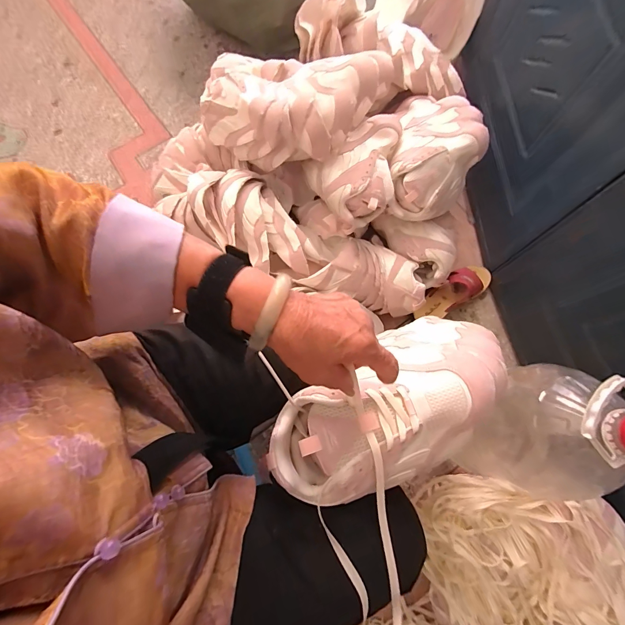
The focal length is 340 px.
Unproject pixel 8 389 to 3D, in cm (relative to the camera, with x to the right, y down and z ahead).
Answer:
(-17.3, 4.4, 19.2)

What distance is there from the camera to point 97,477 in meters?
0.197

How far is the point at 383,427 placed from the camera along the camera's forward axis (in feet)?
1.107

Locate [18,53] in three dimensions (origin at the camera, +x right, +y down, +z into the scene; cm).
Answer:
(-93.8, -82.8, 107.9)

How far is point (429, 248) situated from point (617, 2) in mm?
437

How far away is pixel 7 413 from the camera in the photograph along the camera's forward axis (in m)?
0.187

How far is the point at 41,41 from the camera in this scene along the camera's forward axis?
109.1cm

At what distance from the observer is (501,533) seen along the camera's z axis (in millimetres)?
554

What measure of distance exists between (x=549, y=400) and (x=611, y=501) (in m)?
0.271

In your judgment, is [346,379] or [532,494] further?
[532,494]

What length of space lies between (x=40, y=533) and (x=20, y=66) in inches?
57.45

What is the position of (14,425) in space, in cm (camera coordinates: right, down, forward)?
(-16.4, 6.2, 18.5)

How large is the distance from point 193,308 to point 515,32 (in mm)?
887

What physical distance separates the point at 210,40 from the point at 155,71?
20.1 centimetres

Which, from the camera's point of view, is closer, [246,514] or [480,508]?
[246,514]

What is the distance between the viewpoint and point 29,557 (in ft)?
0.542

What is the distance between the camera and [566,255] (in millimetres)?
613

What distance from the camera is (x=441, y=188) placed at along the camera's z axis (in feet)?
2.231

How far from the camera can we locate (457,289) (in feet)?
2.773

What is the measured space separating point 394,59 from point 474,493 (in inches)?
33.33

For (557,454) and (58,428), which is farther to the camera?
(557,454)

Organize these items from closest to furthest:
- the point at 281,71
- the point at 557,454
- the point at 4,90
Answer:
the point at 557,454 → the point at 281,71 → the point at 4,90

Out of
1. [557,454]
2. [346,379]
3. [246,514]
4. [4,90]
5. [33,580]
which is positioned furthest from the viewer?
[4,90]
